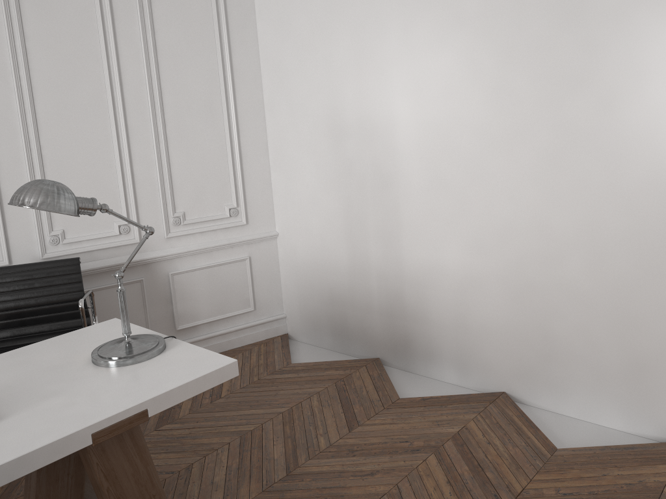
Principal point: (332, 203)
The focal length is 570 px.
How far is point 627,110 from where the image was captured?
101 inches

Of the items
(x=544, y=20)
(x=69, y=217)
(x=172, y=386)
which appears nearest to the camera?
(x=172, y=386)

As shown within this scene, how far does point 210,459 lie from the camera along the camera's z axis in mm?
2781

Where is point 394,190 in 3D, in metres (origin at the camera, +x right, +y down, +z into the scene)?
(0.38, -0.08, 3.51)

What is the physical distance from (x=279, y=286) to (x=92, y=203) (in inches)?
96.1

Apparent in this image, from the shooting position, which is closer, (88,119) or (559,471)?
(559,471)

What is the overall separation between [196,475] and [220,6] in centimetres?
293

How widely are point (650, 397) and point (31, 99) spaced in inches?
145

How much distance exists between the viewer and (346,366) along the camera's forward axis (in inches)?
146

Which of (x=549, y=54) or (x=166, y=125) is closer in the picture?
(x=549, y=54)

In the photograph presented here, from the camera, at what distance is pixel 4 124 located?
3.34m

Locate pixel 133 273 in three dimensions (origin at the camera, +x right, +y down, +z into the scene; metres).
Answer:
(-1.31, 0.46, 3.78)

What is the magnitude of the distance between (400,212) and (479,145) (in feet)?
2.21

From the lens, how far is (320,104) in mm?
3818

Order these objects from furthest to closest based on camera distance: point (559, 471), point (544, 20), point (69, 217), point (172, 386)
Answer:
point (69, 217), point (544, 20), point (559, 471), point (172, 386)

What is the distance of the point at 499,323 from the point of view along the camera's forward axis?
125 inches

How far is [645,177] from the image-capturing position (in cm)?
257

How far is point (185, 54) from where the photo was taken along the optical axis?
3.86 m

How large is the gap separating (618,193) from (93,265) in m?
3.02

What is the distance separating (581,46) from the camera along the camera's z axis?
2665 millimetres

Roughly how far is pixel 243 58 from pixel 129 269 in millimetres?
1653

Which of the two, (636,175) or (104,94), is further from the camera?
(104,94)

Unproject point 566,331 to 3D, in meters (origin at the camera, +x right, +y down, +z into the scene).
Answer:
(1.18, 0.65, 2.92)
